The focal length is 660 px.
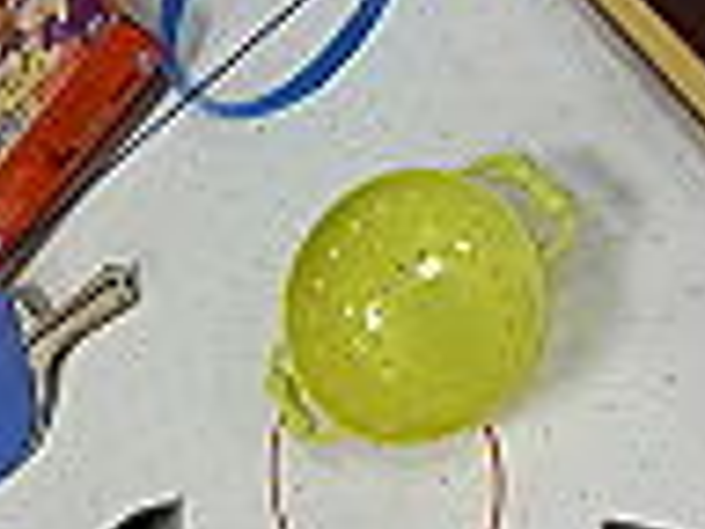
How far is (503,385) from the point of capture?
267mm

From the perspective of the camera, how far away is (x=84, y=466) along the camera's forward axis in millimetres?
431

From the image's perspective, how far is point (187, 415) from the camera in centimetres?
39.3

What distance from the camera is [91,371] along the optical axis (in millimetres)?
453

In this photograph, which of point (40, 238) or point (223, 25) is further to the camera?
point (40, 238)

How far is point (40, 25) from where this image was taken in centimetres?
49.6

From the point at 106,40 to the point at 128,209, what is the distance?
0.120 meters

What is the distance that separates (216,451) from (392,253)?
0.156 m

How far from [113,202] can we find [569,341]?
0.348 metres

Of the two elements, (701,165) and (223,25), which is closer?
(701,165)

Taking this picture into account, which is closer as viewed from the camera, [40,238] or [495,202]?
[495,202]

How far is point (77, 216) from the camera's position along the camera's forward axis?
1.676 feet

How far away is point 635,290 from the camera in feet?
0.916

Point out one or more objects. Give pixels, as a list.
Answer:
- red ring (385,495)

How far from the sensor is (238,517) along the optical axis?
0.355 m

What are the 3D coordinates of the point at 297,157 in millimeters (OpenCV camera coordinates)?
(-34, -65, 397)

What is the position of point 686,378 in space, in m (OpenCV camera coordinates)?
(0.124, 0.042, 0.262)
